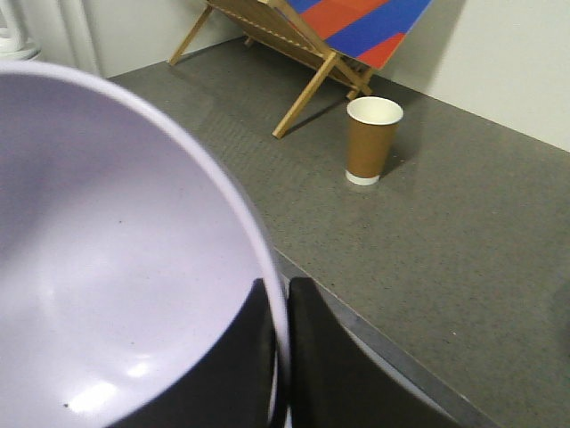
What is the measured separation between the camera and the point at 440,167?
33.32 inches

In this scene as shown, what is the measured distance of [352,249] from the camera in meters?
0.678

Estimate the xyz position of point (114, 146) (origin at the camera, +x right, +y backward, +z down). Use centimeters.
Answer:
(-5.5, -14.3, -1.7)

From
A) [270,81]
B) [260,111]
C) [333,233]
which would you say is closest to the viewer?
[333,233]

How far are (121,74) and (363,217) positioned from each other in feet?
2.547

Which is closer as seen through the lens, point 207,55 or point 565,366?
point 565,366

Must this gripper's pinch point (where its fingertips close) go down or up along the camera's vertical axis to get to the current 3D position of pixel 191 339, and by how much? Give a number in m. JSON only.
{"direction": "down", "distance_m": 0.020}

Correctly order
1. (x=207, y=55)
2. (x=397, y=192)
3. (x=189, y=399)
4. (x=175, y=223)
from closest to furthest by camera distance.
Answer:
(x=189, y=399) < (x=175, y=223) < (x=397, y=192) < (x=207, y=55)

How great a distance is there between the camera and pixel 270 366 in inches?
3.11

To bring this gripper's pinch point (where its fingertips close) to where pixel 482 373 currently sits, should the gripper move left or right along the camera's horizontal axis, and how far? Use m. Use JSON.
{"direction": "right", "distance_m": 0.231}

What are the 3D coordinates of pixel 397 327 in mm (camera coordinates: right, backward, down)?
(145, -569, 164)

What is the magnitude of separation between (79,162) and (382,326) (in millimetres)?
496

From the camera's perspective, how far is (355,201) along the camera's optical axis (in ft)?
2.510

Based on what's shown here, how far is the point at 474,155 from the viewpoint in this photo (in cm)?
87.7

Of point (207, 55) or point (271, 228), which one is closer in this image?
point (271, 228)

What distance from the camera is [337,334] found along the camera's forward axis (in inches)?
3.45

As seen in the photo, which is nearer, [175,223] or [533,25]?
[175,223]

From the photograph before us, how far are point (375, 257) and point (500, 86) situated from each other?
1.754 ft

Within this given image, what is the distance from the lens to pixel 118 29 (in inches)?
42.59

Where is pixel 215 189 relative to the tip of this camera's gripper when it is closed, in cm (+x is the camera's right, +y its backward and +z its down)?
(-2.2, -1.7, -3.3)

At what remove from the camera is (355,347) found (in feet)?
0.274

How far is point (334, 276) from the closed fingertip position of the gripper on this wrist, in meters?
0.528

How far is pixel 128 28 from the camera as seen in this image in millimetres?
1096

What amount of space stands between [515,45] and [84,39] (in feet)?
3.061

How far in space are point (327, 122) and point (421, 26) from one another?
317mm

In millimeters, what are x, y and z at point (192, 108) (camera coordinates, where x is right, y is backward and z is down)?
(-215, -1037, -215)

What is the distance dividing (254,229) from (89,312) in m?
0.095
